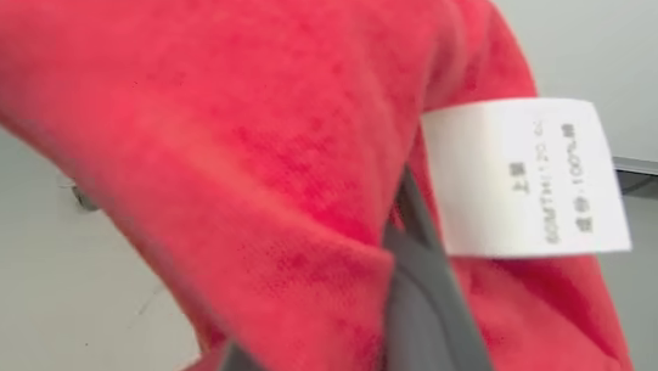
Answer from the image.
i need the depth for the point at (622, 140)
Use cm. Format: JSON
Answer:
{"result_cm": 68.2}
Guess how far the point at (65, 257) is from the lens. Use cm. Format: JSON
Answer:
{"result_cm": 83.2}
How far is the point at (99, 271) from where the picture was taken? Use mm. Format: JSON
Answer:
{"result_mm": 801}
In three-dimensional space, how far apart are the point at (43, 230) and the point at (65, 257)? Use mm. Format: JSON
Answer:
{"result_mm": 75}
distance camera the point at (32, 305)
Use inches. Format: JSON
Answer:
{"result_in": 30.6}
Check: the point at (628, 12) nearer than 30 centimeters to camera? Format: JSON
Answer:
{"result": false}
